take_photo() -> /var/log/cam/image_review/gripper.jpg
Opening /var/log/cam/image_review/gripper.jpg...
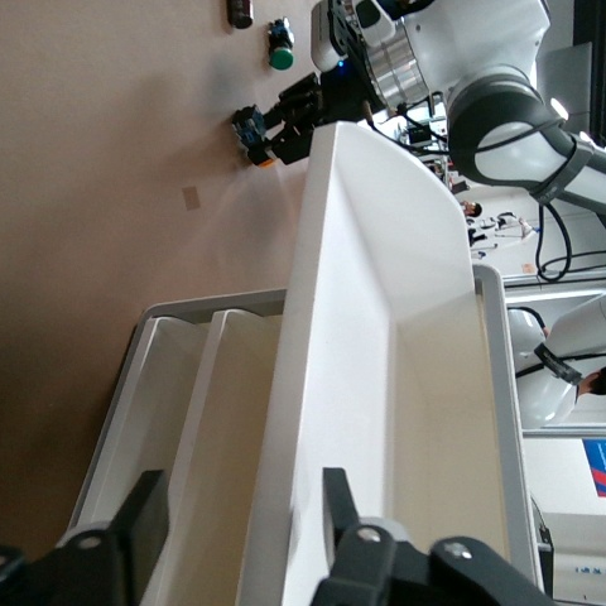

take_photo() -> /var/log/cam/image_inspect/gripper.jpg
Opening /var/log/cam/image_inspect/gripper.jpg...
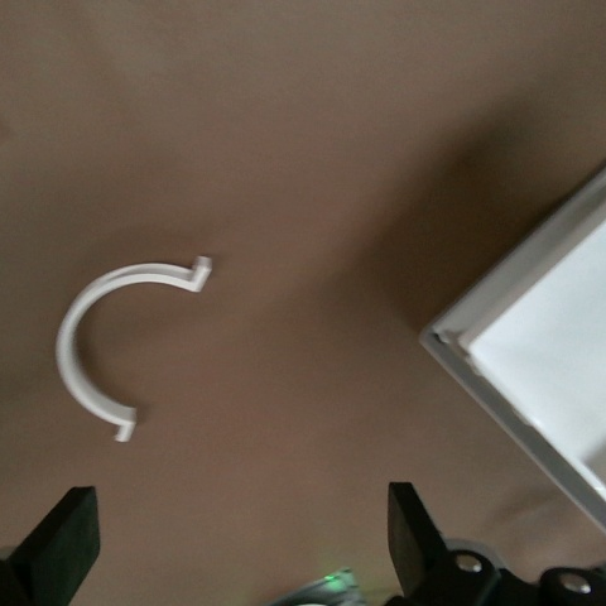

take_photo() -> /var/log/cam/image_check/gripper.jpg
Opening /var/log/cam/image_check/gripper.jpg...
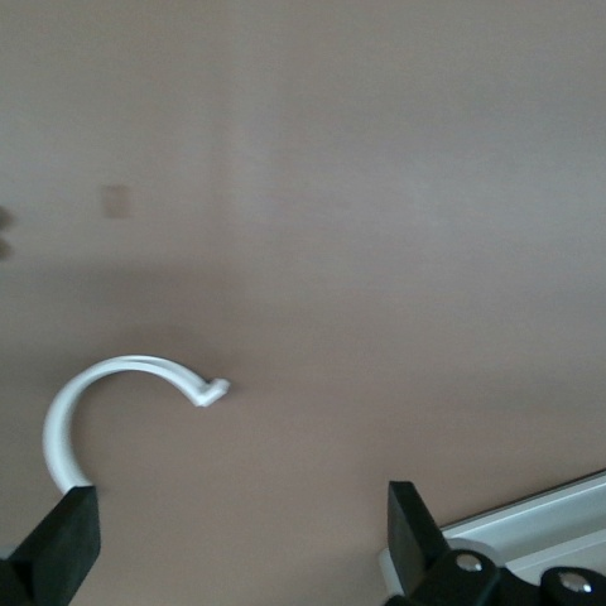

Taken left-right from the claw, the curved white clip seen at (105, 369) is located 149 millimeters left.
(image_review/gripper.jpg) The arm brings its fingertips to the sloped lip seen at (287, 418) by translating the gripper 14 millimeters right, 28 millimeters up and 6 millimeters back.
